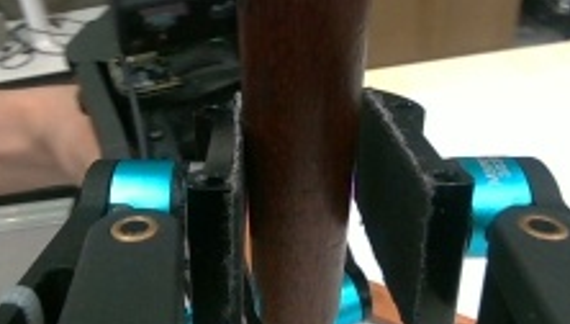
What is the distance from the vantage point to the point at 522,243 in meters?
0.068

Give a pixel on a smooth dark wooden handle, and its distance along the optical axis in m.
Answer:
(306,55), 0.082 m

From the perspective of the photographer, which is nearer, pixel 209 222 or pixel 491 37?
pixel 209 222

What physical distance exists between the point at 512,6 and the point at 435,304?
2.128 metres

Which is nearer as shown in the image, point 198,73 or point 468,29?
point 198,73

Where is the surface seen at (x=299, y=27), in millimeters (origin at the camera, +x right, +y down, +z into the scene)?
(2, -20, 80)

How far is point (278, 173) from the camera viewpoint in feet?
0.307

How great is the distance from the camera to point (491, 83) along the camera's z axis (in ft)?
1.959

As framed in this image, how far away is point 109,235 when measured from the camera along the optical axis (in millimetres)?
68

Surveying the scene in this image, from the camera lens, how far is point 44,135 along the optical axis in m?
0.324

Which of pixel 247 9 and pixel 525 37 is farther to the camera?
pixel 525 37

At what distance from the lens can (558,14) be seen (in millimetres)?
2043

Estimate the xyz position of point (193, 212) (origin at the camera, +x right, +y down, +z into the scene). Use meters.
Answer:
(-0.013, 0.007, 0.077)

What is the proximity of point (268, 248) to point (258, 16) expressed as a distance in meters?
0.043

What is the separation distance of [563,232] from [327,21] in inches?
1.61

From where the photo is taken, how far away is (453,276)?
81mm

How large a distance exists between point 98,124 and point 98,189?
3.62 inches

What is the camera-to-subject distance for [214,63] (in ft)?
0.575
